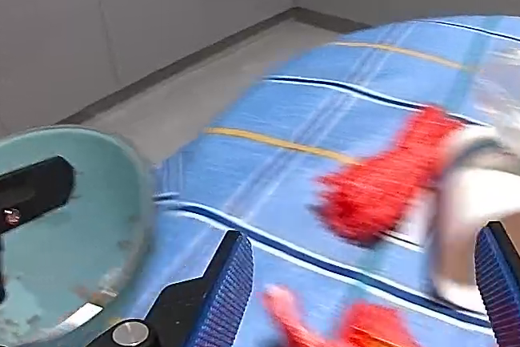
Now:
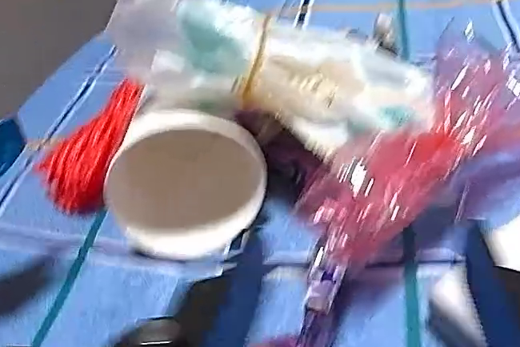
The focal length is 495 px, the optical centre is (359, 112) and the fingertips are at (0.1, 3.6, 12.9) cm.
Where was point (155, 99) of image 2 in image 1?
[490, 152]
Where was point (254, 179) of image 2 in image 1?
out of view
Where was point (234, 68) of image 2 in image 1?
out of view
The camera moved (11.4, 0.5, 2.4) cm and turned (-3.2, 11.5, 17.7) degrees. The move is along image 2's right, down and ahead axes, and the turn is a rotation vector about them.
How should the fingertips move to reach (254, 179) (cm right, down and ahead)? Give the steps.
Same point in image 1: out of view, so can't triangulate
Depth by eye ≈ 20.9 cm
Right of the camera = (x - centre x) · depth / focal length = (254 - 359) · 20.9 / 495 = -4.4 cm
Down from the camera = (y - centre y) · depth / focal length = (179 - 112) · 20.9 / 495 = 2.8 cm
From the fingertips = (right, down, depth) - fingertips = (-4.4, 2.8, 20.9) - (0.1, 3.6, 12.9) = (-4.5, -0.8, 8.0) cm
Between the fingers? no
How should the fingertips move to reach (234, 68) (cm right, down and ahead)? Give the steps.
Same point in image 1: out of view, so can't triangulate
Depth by eye ≈ 19.1 cm
Right of the camera = (x - centre x) · depth / focal length = (234 - 359) · 19.1 / 495 = -4.8 cm
Down from the camera = (y - centre y) · depth / focal length = (68 - 112) · 19.1 / 495 = -1.7 cm
From the fingertips = (right, down, depth) - fingertips = (-4.8, -1.7, 19.1) - (0.1, 3.6, 12.9) = (-4.9, -5.3, 6.2) cm
Between the fingers? no
